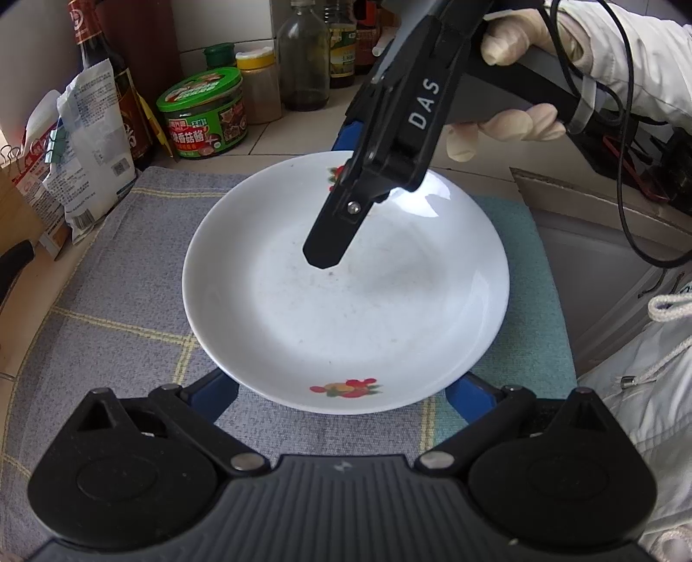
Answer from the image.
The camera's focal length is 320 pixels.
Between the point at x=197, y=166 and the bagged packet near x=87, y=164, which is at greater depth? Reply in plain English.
In terms of distance to the camera, between the point at x=197, y=166 and the bagged packet near x=87, y=164 the larger belongs to the point at x=197, y=166.
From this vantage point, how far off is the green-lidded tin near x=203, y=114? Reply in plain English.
The range from the camera to the green-lidded tin near x=203, y=114 is 11.1 inches.
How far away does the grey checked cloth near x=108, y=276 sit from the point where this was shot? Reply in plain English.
From the viewpoint of this photo, the grey checked cloth near x=108, y=276 is 9.0 inches away.
